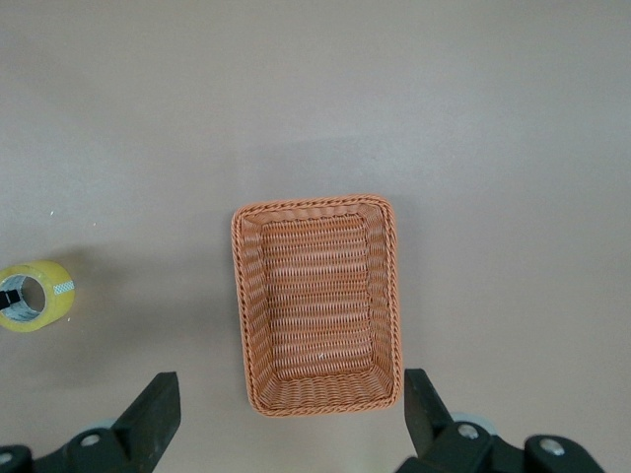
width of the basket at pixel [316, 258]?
around 0.239 m
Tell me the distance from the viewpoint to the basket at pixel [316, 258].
around 0.631 m
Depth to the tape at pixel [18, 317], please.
around 0.606 m
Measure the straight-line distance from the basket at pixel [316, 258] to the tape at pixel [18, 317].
around 0.489 m
